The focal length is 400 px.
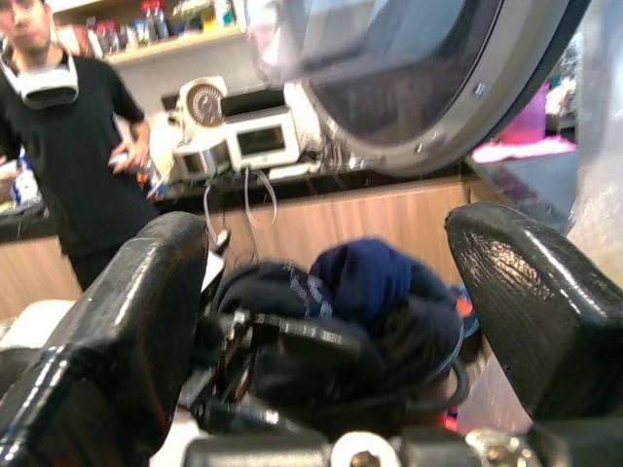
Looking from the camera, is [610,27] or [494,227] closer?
[494,227]

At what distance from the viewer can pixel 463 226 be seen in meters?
0.090

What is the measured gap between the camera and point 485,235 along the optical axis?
82mm

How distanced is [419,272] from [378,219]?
84.9cm

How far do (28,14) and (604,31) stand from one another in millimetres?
1346

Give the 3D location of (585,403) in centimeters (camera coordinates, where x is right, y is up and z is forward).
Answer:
(4.2, -2.7, 6.0)

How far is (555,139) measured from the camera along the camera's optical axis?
1023mm

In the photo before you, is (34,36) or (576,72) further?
(34,36)

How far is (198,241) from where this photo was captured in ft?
0.270

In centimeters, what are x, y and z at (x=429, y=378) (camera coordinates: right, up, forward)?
(10.3, -13.3, 34.3)

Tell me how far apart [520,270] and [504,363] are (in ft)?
0.072

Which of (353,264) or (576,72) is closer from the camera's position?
(576,72)

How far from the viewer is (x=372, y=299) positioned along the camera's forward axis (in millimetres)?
405

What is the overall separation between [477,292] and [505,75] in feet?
0.711

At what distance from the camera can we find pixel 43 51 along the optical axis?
1.141m

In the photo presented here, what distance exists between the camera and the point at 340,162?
1400mm

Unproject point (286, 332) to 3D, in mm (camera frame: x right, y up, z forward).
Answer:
(-21, -83, 313)

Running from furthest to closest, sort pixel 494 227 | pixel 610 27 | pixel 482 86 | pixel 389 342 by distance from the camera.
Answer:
1. pixel 389 342
2. pixel 482 86
3. pixel 610 27
4. pixel 494 227

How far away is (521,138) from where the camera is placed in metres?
1.013

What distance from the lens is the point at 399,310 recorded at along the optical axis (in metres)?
0.389

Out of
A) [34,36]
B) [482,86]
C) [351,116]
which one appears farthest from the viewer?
[34,36]

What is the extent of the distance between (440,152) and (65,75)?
1321mm

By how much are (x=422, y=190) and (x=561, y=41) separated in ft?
3.219
